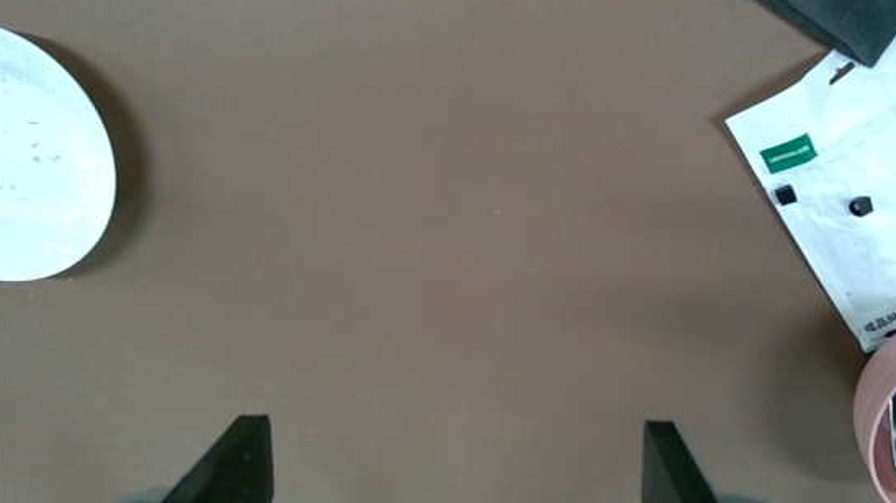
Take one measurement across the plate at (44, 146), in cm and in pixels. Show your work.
Physical size ≈ 19.6 cm
Edges: (46, 54), (46, 275)
Size in the image = 275 - 54 = 221 px
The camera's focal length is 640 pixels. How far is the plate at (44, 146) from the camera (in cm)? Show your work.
Distance from the camera = focal length × physical size / size in the image = 640 × 19.6 / 221 = 56.8 cm
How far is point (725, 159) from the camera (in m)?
0.544
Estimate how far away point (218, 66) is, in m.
0.536
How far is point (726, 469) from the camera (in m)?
0.630
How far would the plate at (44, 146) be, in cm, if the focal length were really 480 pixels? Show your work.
Distance from the camera = focal length × physical size / size in the image = 480 × 19.6 / 221 = 42.6 cm
